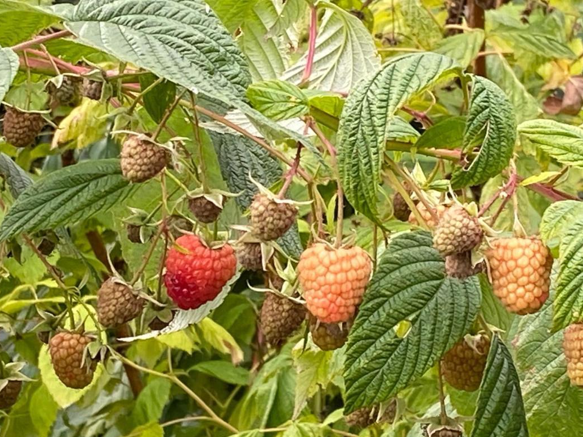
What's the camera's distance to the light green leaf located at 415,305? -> 43.0 cm
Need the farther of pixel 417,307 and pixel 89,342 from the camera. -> pixel 89,342
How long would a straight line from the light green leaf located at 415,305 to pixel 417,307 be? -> 0.1 cm
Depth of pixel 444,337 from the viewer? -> 42.7 cm
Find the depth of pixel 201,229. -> 47.7 cm
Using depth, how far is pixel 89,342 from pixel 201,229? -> 6.4 cm
